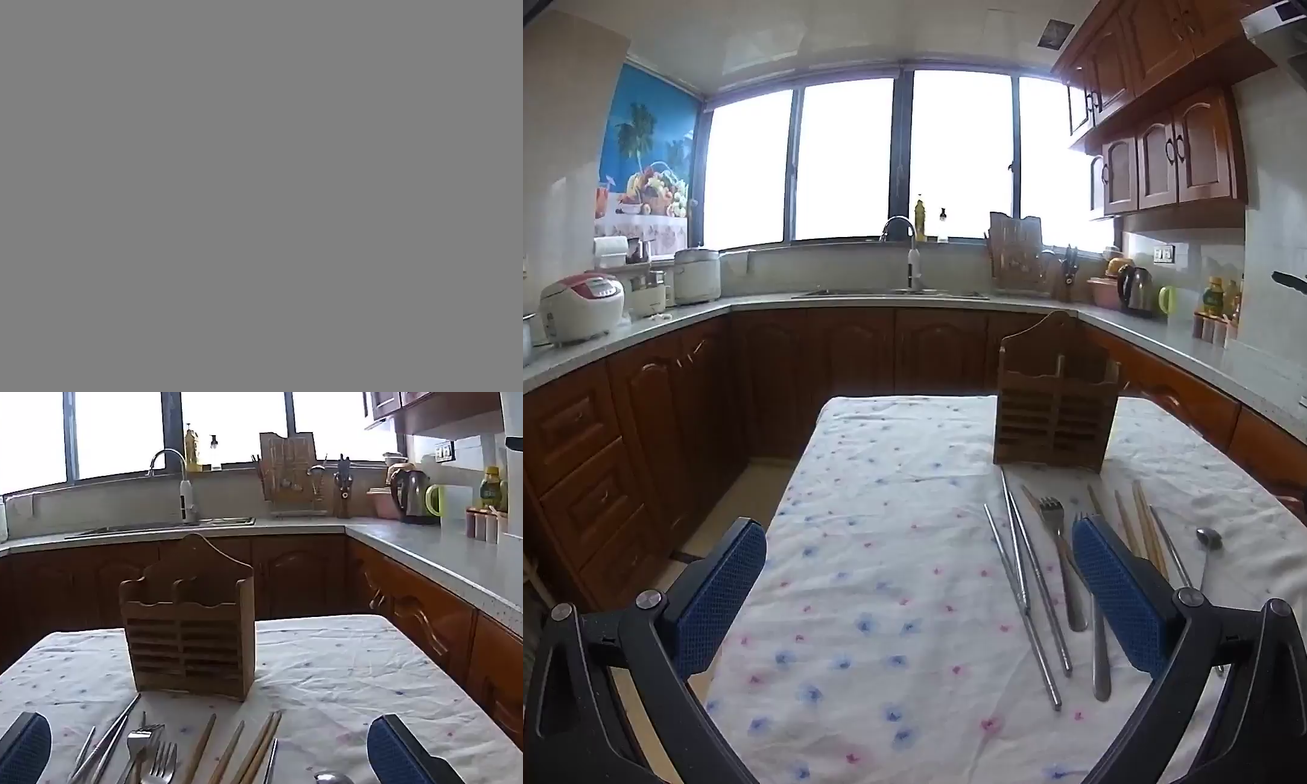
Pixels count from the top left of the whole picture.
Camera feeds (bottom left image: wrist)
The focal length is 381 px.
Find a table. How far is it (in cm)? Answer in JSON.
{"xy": [354, 664], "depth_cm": 47.9}
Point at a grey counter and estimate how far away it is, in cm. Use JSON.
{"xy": [507, 577], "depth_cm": 47.0}
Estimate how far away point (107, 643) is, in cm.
62.1
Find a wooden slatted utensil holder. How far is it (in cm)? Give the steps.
Location: (188, 635)
Edge pixels: (187, 536), (187, 692)
Apparent size = 692 - 536 = 156 px
Physical size ≈ 19.0 cm
Distance = focal length · physical size / apparent size = 381 · 19.0 / 156 = 46.4 cm
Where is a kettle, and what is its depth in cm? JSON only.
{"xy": [413, 493], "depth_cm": 132.8}
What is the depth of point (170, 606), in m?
0.418
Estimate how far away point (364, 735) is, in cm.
33.2
